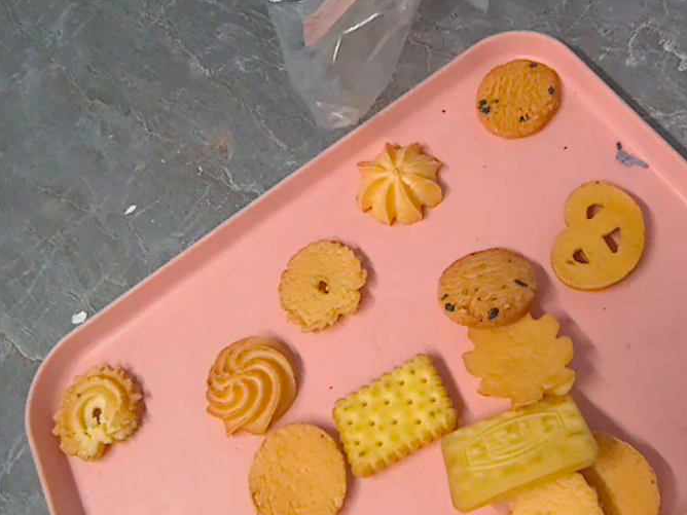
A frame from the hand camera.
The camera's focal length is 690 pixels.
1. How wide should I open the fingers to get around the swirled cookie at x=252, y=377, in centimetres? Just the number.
3.9
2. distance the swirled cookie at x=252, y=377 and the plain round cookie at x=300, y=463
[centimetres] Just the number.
4.1
